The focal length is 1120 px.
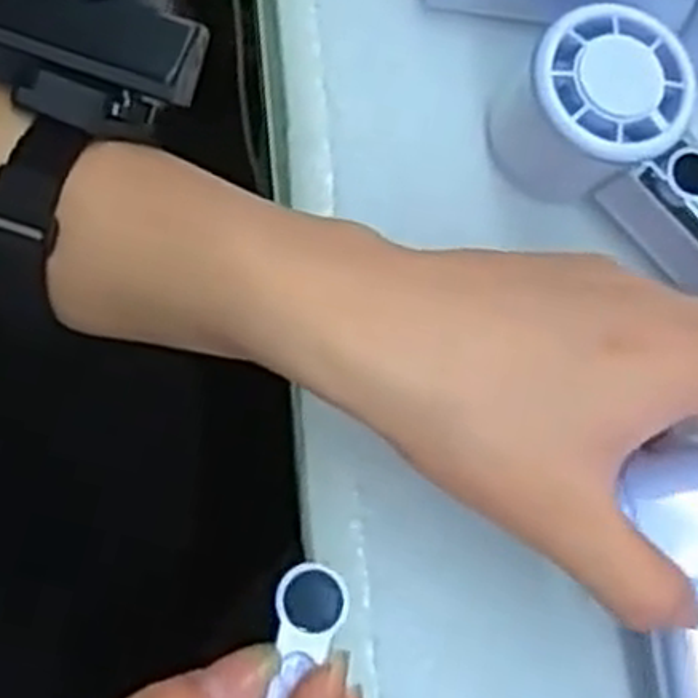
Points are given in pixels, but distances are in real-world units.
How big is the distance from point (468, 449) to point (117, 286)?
116mm

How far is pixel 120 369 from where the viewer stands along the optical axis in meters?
0.58

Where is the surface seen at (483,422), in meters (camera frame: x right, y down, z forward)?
(0.037, 0.019, 0.320)

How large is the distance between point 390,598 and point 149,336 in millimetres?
122

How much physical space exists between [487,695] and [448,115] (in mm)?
210

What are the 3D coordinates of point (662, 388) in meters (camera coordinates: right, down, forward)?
(0.088, 0.010, 0.329)

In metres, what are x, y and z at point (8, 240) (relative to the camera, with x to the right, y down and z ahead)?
(-0.107, -0.034, 0.345)

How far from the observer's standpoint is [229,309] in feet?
1.08

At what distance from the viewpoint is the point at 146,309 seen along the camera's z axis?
1.120ft

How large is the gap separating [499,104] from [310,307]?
0.16 metres

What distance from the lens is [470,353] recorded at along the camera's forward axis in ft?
1.05

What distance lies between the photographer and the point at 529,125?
0.44 m

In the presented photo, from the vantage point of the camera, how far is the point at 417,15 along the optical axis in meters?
0.44

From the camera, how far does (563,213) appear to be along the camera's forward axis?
43.8 cm

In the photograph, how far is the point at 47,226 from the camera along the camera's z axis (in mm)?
343

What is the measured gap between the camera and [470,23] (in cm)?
44.3
